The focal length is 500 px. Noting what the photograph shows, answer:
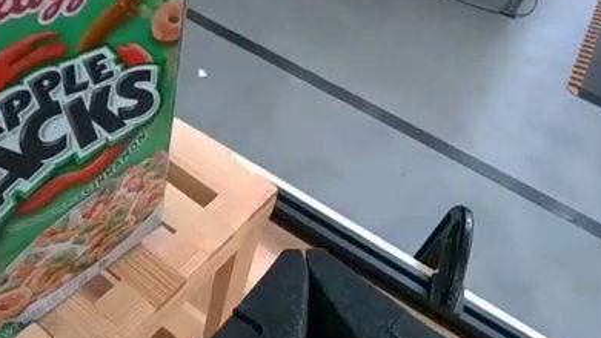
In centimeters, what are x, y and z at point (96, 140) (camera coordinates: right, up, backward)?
(-4.9, 0.7, -11.7)

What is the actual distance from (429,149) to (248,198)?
1724 millimetres

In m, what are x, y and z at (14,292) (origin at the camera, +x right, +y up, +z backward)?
(-0.077, -0.033, -0.127)

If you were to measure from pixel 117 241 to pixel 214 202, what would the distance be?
0.153ft

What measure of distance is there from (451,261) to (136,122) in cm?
30.9

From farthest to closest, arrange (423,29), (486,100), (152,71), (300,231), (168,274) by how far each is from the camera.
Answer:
1. (423,29)
2. (486,100)
3. (300,231)
4. (168,274)
5. (152,71)

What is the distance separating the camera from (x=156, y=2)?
0.347 ft

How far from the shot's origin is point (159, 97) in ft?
0.42

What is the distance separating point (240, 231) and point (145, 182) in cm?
5.7

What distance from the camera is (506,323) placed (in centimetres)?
37.6

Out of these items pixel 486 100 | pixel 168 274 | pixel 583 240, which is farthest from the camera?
pixel 486 100

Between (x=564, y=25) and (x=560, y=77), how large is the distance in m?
0.54

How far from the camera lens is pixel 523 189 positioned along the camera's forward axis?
5.955ft

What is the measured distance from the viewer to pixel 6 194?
0.10m

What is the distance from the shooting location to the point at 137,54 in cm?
11.1

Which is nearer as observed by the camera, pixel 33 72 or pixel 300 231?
pixel 33 72

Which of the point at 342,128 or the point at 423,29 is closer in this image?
the point at 342,128

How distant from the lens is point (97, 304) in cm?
15.5

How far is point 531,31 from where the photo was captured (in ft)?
8.69

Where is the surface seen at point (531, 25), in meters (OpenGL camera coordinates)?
(1.189, 0.744, -2.697)

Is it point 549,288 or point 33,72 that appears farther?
point 549,288

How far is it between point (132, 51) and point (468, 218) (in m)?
0.33

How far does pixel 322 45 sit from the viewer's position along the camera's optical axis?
7.132ft
